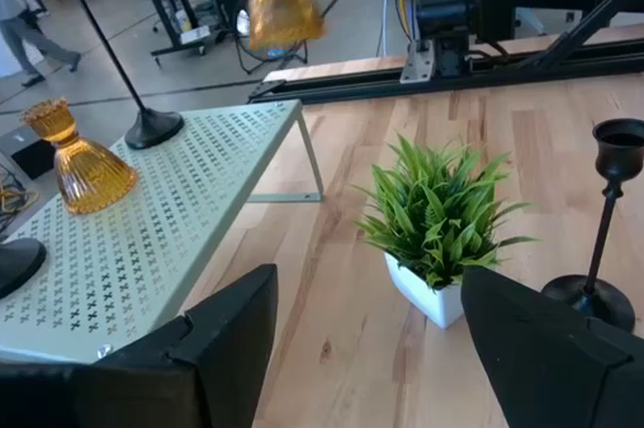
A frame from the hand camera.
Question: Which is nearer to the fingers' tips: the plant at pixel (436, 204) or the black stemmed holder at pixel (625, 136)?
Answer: the plant

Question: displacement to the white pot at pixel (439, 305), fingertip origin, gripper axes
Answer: right: 2.8 inches, then down: 4.8 inches, then forward: 7.0 inches

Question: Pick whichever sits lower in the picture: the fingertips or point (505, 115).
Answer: the fingertips

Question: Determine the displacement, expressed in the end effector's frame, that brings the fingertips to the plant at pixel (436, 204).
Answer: right: 2.3 inches, then down: 1.4 inches, then forward: 6.4 inches

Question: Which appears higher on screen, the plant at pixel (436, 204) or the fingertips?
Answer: the plant at pixel (436, 204)

